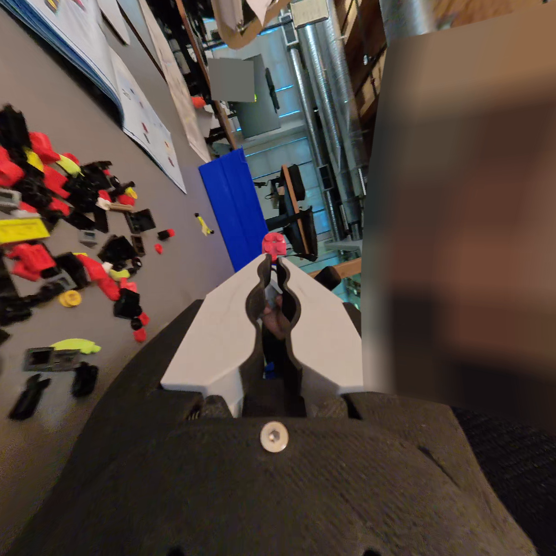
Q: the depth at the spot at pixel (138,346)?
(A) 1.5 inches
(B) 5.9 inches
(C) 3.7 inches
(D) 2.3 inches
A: B
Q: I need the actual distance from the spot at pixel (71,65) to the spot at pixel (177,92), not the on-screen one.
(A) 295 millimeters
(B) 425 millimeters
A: B
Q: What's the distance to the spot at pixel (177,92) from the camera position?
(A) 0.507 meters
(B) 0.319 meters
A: A
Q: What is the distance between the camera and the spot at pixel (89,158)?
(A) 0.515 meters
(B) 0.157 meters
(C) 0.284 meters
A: B
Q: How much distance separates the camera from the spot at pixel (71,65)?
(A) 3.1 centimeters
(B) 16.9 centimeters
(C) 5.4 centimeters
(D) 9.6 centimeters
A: B
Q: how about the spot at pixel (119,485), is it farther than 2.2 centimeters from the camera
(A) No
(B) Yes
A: B
